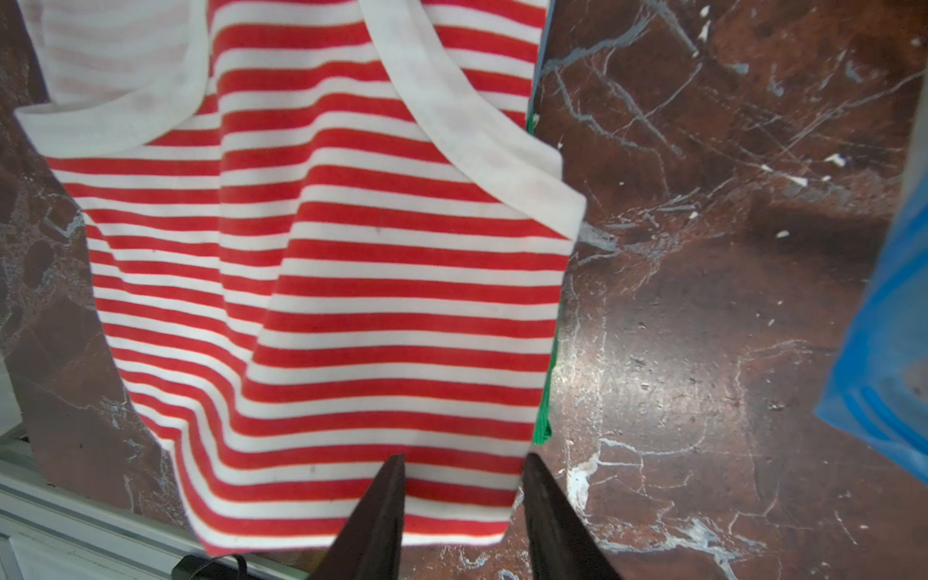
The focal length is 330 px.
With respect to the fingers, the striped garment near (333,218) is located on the left.
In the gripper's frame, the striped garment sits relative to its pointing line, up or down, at 6.2 centimetres up.
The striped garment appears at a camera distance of 9.5 centimetres.
